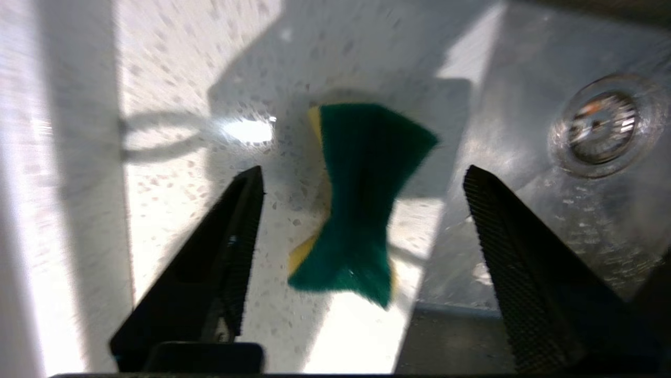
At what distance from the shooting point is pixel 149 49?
14.2cm

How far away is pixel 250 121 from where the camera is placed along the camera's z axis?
15.5 centimetres

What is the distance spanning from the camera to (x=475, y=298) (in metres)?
0.465

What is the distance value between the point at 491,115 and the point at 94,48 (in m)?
0.376

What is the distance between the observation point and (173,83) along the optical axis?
148mm

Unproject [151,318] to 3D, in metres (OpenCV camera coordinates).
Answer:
(-0.038, 0.025, 0.069)

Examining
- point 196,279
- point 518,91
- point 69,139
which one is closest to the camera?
point 196,279

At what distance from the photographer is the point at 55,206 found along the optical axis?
129 mm

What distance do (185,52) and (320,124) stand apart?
0.065 meters

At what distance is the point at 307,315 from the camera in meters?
0.197

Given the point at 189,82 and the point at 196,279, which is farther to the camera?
the point at 189,82

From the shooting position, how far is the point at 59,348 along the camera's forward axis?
0.481 feet

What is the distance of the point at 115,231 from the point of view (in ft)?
0.532

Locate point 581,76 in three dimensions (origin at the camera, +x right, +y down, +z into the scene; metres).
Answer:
(0.272, -0.131, 0.377)

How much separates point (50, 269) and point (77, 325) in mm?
33

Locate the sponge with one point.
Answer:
(356, 205)

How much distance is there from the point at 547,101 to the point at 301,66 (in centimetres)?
35.1

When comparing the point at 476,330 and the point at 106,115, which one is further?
the point at 476,330
